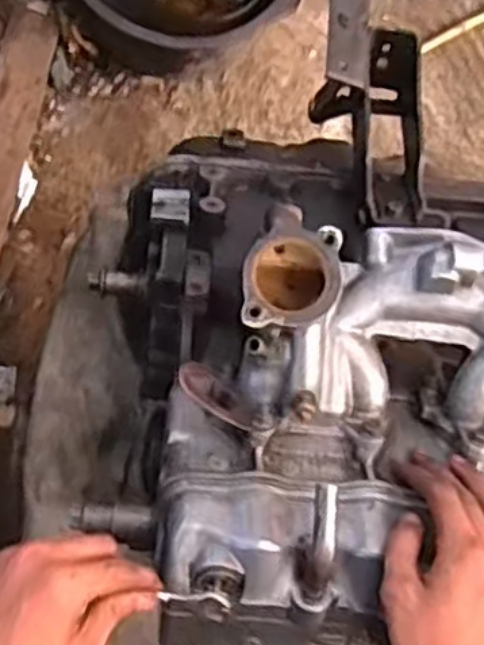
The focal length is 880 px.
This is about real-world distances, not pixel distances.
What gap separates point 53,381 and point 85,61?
93.2 cm

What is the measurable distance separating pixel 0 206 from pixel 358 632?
42.77 inches

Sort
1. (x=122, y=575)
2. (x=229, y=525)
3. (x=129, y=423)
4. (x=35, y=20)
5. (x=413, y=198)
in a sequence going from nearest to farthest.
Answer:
1. (x=122, y=575)
2. (x=229, y=525)
3. (x=413, y=198)
4. (x=129, y=423)
5. (x=35, y=20)

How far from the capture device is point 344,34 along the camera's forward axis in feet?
2.405

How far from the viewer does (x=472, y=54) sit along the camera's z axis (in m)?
1.697

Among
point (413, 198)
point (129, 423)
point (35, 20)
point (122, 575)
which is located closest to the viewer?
point (122, 575)

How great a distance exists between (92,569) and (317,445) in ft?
0.603

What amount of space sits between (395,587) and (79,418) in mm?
425

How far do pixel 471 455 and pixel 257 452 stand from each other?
0.138m

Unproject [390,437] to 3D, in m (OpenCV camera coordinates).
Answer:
(0.099, 0.077, 0.597)

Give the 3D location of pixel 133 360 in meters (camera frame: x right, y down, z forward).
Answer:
(-0.107, 0.037, 0.856)

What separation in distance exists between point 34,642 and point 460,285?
0.339m

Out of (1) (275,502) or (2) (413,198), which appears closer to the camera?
(1) (275,502)

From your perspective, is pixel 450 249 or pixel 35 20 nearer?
pixel 450 249

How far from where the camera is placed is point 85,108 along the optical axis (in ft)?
5.222

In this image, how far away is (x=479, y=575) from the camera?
499 millimetres

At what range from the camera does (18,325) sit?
1.451 metres

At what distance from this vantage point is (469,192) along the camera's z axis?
777 millimetres

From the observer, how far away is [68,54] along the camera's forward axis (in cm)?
158.8

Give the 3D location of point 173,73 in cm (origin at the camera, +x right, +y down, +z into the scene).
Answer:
(-12.6, -45.8, 161.0)

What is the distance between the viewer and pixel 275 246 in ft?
1.907

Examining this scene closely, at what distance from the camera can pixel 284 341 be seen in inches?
22.41
